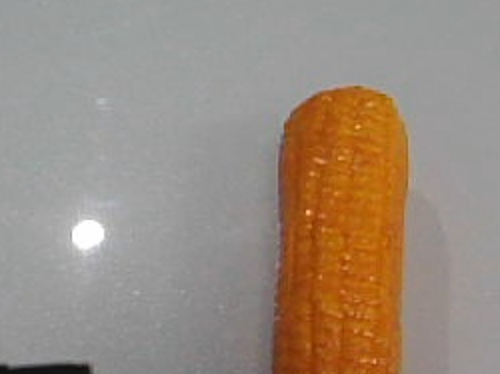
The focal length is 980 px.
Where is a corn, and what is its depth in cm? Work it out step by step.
Position in the image: (337, 359)
Endpoints: (278, 291), (400, 296)
Span in the image = √((400 - 278)² + (296 - 291)²) = 122 px
True span ≈ 3.7 cm
Depth = focal length · true span / span in the image = 980 · 3.7 / 122 = 29.7 cm
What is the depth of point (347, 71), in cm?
39.0
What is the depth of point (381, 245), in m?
0.304
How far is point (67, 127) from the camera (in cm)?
38.5
